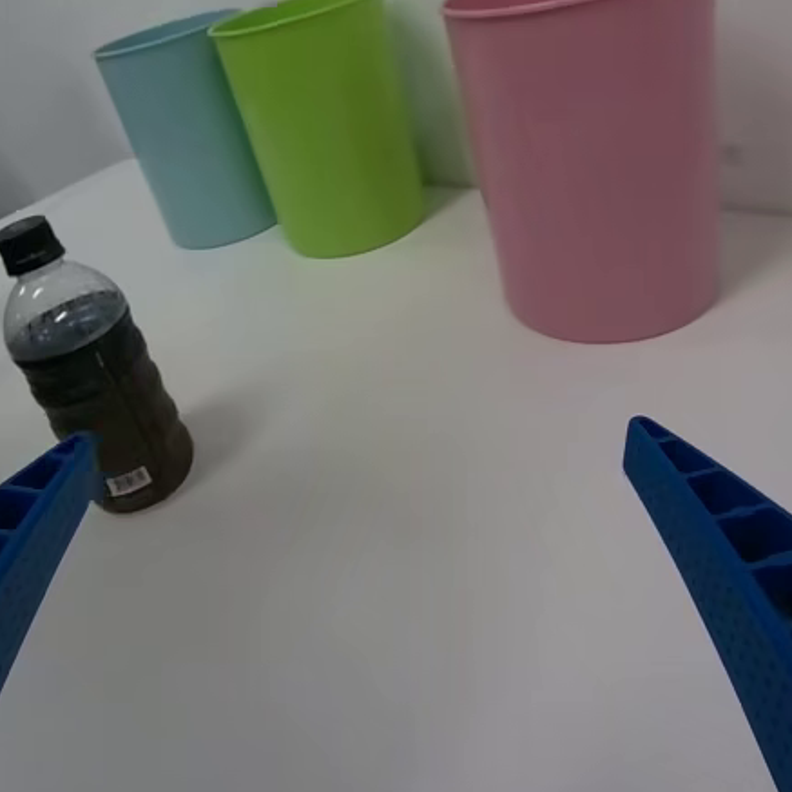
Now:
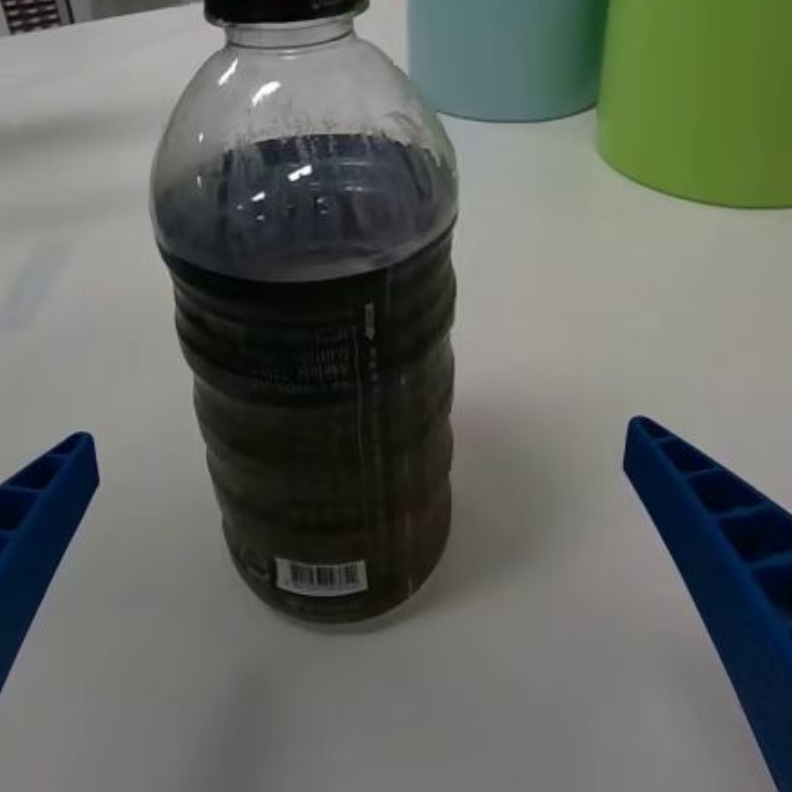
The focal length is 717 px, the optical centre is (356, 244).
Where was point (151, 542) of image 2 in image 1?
hidden
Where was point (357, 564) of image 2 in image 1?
[141, 469]
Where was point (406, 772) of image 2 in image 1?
[181, 540]
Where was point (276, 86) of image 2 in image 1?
[41, 290]
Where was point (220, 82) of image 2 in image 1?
[20, 294]
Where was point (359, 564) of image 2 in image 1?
[142, 468]
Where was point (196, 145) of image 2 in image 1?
[17, 320]
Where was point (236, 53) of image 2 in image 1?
[23, 283]
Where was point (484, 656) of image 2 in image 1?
[213, 493]
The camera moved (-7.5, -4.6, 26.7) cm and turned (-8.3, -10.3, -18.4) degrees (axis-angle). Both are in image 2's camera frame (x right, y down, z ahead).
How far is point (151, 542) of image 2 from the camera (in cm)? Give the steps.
Same point in image 1: hidden, so can't triangulate
Depth ≈ 22.3 cm
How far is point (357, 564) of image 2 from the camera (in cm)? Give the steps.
Same point in image 1: (141, 469)
Lens distortion: small
Corrected for the turn = (141, 469) rotated by (8.3, 10.3, 18.4) degrees = (238, 300)
Shift in y = 300 − 564 = -264 px
Pixels from centre = 300 − 244 = 56 px
Depth = (focal length × move down − pixels from centre × move ahead) ÷ shift = (717 × (-4.6) − 56 × 26.7) ÷ (-264) = (-3298.2 − 1495.2) ÷ (-264) = -4793.4 ÷ (-264) = 18.2 cm
